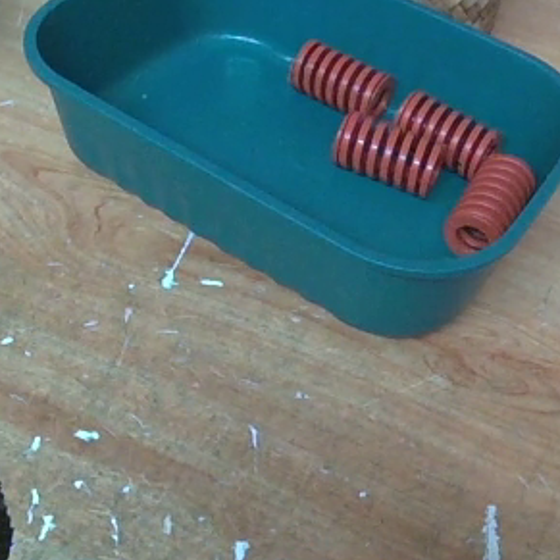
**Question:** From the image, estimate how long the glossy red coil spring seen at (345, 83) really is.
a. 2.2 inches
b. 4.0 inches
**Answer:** a.

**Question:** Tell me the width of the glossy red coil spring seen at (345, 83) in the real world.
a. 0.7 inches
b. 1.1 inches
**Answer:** b.

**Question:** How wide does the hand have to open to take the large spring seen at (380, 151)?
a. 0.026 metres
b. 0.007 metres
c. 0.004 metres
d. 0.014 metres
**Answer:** a.

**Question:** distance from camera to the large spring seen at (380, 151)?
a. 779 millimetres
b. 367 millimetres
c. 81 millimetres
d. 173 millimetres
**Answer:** b.

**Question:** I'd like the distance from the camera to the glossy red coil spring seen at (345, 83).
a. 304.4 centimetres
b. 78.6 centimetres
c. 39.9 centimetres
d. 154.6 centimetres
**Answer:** c.

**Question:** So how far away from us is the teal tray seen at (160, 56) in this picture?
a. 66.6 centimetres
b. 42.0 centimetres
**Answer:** b.

